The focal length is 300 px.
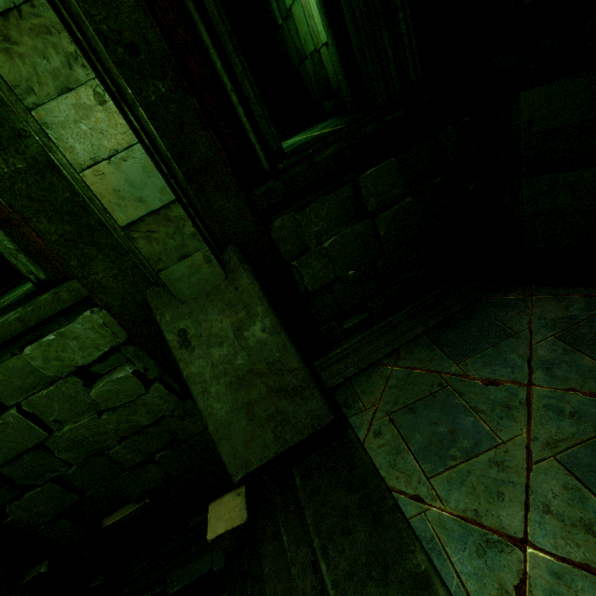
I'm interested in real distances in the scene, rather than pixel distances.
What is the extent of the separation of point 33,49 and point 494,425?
4.07m

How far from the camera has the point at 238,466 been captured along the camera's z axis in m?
2.31

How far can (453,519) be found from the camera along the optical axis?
2057mm

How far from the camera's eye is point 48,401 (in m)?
2.88

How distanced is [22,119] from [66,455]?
310cm

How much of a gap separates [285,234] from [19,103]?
2049 mm

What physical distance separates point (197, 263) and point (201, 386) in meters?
1.02

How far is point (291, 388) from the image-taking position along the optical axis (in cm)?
241

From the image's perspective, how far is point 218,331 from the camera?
255cm

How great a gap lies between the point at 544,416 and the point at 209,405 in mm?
2636

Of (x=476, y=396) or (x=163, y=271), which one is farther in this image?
(x=476, y=396)

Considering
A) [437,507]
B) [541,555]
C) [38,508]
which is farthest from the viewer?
[38,508]

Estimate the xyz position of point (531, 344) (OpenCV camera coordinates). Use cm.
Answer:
(222, 44, 283)

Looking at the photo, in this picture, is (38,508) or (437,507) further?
(38,508)

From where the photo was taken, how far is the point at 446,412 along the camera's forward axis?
2.66m

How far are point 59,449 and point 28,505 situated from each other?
0.80 m

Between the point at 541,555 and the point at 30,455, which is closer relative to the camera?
the point at 541,555

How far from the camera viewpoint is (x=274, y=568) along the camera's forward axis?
8.87ft

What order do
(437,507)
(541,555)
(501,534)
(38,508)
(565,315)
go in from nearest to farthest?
(541,555)
(501,534)
(437,507)
(565,315)
(38,508)

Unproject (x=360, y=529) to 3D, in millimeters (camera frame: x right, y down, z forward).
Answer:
(469, 1726, 2223)

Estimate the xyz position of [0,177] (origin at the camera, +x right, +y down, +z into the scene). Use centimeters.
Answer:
(-207, -84, 208)

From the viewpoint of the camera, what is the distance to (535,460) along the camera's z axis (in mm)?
2121

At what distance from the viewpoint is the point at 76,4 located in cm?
186
